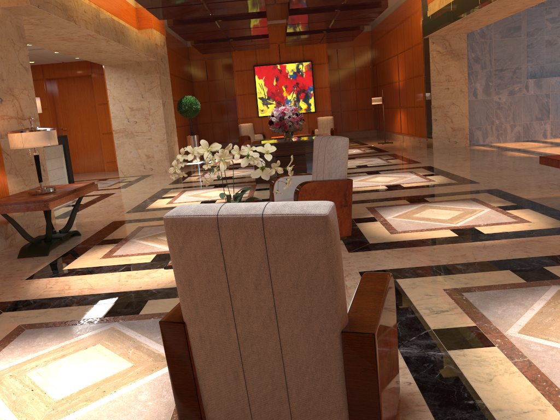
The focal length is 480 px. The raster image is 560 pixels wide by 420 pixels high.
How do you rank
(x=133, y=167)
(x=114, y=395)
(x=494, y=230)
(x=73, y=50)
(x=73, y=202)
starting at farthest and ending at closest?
(x=133, y=167)
(x=73, y=50)
(x=73, y=202)
(x=494, y=230)
(x=114, y=395)

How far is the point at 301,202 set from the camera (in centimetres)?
143

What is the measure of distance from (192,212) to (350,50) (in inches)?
711

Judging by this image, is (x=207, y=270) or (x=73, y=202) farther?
(x=73, y=202)

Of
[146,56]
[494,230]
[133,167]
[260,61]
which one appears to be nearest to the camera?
[494,230]

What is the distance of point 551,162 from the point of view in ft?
16.2

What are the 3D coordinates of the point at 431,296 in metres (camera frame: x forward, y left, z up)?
(3.08, -0.97, -0.67)

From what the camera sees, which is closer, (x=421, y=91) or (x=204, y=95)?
(x=421, y=91)

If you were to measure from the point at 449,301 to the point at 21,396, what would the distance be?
2.39 meters

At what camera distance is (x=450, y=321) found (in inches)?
107

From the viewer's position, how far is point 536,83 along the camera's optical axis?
39.6 feet

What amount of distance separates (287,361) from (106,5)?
31.5 ft

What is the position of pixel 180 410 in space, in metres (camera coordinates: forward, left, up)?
(1.73, 0.35, -0.79)

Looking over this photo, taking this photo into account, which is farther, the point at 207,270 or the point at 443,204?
the point at 443,204

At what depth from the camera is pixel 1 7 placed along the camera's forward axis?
573 cm

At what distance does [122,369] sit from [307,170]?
6249 millimetres

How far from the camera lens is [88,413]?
6.99 ft

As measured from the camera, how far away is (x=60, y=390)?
2339mm

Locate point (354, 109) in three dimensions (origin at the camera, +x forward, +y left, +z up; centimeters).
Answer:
(1882, -288, 314)

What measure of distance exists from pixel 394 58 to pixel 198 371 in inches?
582

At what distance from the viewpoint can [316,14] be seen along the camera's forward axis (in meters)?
10.6

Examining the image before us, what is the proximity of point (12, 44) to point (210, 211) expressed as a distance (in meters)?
5.72

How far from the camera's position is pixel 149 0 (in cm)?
820
